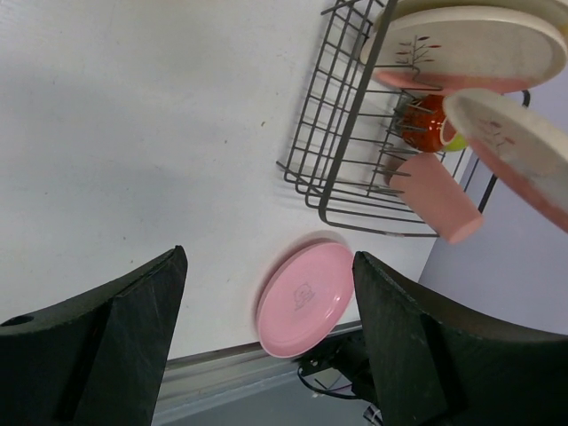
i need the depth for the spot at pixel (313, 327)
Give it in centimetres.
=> 59.1 cm
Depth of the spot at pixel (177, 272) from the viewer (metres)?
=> 0.138 m
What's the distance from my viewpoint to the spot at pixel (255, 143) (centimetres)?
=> 39.8 cm
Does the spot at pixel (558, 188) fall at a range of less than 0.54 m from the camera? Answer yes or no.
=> Yes
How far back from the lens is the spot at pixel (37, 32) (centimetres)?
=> 24.8 cm
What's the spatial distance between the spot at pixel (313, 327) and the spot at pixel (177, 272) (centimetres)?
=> 49.3 cm
